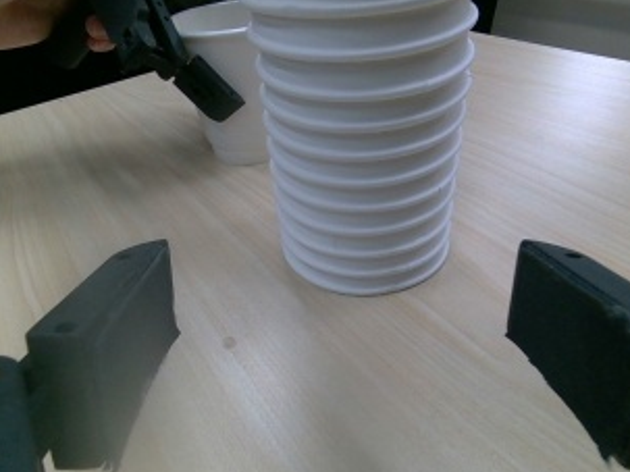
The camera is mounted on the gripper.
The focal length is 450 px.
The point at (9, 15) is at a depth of 10 inches.
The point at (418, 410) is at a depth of 6 inches.
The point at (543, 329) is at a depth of 4 inches.
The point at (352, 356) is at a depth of 7 inches.
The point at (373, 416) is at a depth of 6 inches.
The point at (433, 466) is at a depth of 6 inches.
